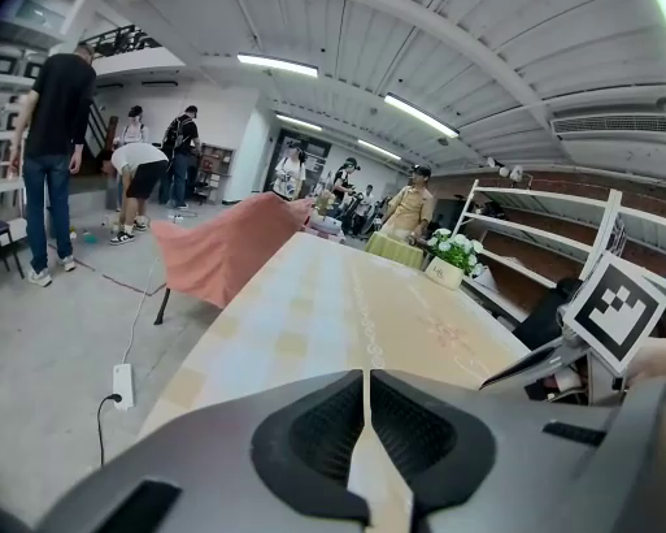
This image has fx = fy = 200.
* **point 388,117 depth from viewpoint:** 335.6 centimeters.
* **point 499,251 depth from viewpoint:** 226.1 centimeters.
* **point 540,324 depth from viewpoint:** 90.3 centimeters.
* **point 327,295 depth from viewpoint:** 29.6 centimeters.
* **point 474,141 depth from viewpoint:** 265.4 centimeters.
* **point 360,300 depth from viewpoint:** 31.2 centimeters.
